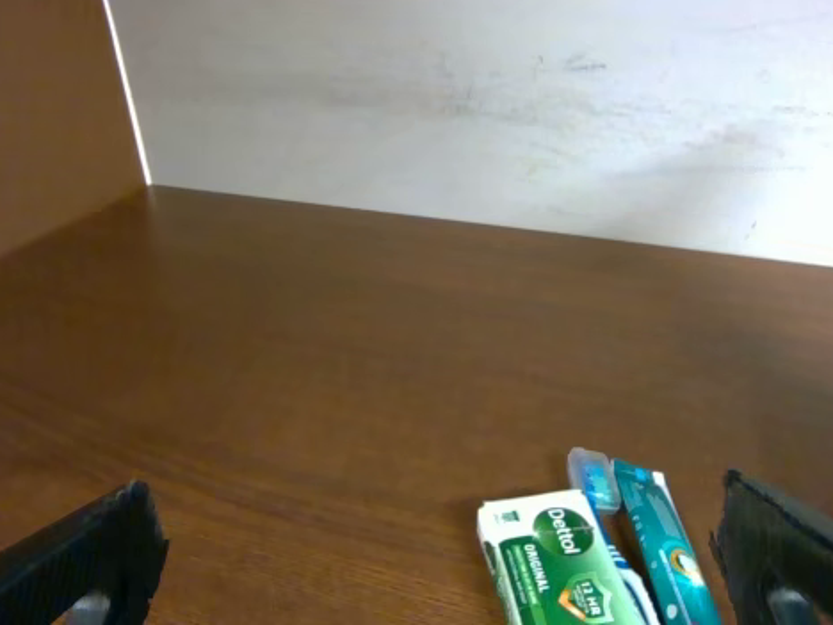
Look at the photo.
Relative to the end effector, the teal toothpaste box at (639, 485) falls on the right.
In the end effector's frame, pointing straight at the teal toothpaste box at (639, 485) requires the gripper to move down.
